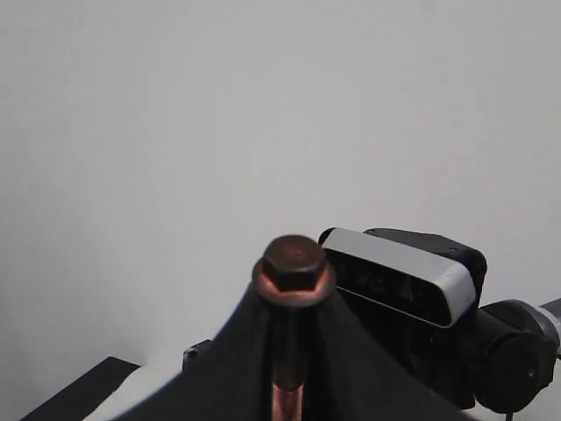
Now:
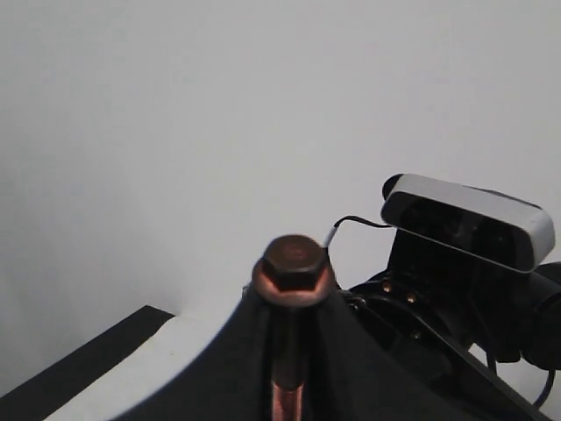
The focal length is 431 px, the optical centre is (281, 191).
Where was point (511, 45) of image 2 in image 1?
[458, 85]
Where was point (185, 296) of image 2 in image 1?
[151, 343]
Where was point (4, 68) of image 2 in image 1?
out of view
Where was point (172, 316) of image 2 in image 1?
[137, 366]
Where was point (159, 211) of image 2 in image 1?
[122, 256]
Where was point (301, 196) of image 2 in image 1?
[266, 235]
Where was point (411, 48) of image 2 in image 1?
[365, 90]
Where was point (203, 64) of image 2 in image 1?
[164, 108]
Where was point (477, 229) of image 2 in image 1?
moved
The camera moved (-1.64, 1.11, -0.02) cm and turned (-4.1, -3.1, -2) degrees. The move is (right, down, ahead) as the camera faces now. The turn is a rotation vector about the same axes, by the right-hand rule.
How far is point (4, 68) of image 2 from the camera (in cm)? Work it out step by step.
In image 1: out of view, so can't triangulate
Depth: about 67.3 cm
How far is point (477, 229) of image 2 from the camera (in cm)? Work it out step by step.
In image 1: it moved, so can't triangulate
Depth: about 19.5 cm
